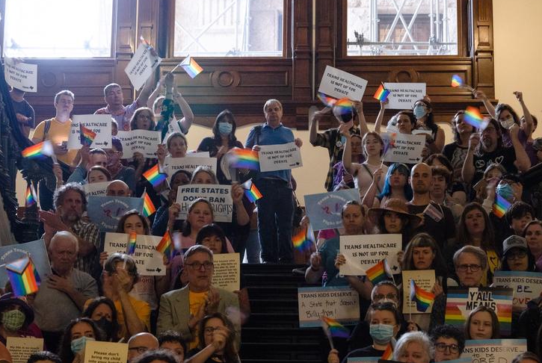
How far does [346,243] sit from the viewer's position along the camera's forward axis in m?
7.05

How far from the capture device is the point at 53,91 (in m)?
13.2

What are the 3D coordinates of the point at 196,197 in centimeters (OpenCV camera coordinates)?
(-57, 12, 802)

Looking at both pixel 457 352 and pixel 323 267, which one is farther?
pixel 323 267

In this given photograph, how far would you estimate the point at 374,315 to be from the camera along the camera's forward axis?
6.08 meters

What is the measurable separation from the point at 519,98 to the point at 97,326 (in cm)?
509

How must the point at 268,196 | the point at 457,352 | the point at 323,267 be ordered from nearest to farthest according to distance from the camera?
1. the point at 457,352
2. the point at 323,267
3. the point at 268,196

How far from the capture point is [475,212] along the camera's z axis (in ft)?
24.2

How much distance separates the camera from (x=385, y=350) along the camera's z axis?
19.5 ft

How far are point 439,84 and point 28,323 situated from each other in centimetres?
793

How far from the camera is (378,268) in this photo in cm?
693

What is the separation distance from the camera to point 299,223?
976cm

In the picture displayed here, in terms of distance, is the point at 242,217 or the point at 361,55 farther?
the point at 361,55

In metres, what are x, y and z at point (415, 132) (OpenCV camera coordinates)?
(1.30, -0.44, 9.52)

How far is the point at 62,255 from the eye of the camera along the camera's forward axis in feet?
22.7

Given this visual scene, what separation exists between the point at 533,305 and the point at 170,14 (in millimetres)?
7957

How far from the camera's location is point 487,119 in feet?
29.5

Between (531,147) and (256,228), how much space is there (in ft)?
8.23

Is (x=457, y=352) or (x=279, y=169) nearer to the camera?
(x=457, y=352)

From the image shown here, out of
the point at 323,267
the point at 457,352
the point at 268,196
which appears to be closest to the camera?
the point at 457,352

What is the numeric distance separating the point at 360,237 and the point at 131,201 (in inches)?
73.9

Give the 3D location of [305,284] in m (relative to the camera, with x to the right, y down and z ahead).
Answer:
(0.26, 0.77, 7.90)

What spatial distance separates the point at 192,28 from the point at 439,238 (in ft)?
22.5
